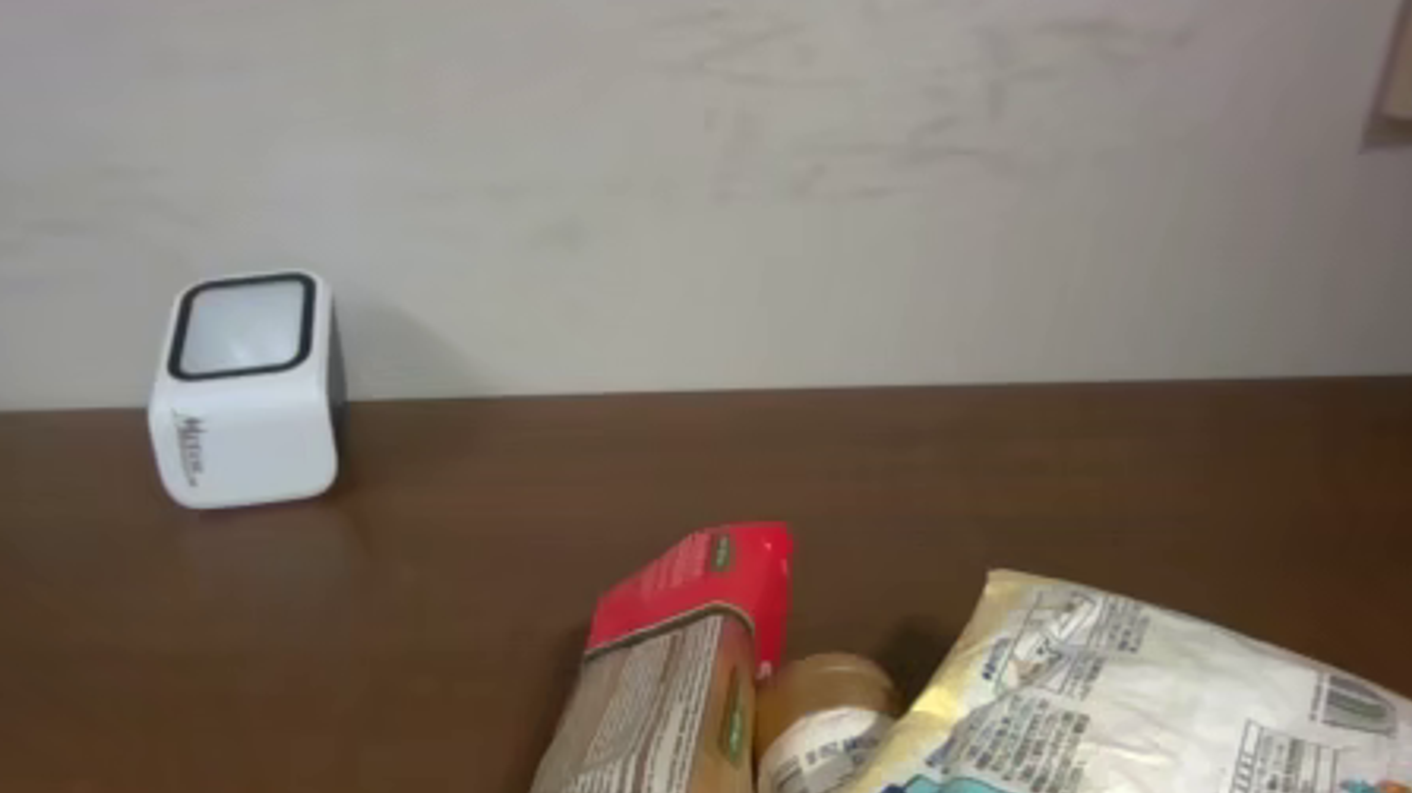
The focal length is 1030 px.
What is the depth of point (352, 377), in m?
0.633
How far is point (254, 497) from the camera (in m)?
0.527
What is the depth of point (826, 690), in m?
0.293
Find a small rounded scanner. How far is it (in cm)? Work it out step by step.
Pixel: (247, 383)
Endpoints: (153, 400), (341, 379)
Apparent size = √((341 − 153)² + (400 − 379)²) = 189 px
True size ≈ 9.3 cm
Depth = focal length × true size ÷ apparent size = 1030 × 9.3 ÷ 189 = 50.7 cm
